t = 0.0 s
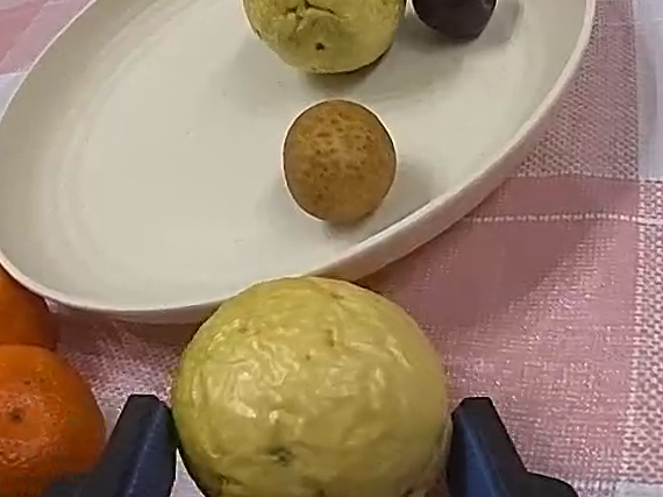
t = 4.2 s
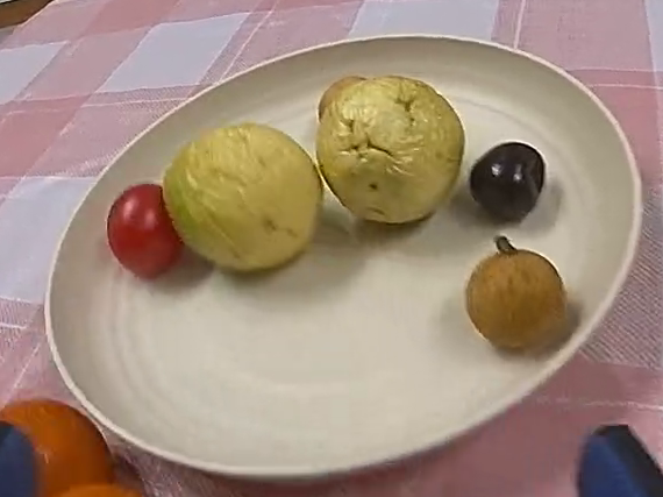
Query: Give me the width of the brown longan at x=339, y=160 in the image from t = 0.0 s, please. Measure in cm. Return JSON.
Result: {"result_cm": 2.7}
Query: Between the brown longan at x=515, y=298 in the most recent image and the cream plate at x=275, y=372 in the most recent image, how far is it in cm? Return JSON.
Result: {"result_cm": 7.5}
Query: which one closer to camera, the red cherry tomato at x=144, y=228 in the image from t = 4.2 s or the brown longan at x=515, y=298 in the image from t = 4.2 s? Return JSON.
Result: {"result": "brown longan"}
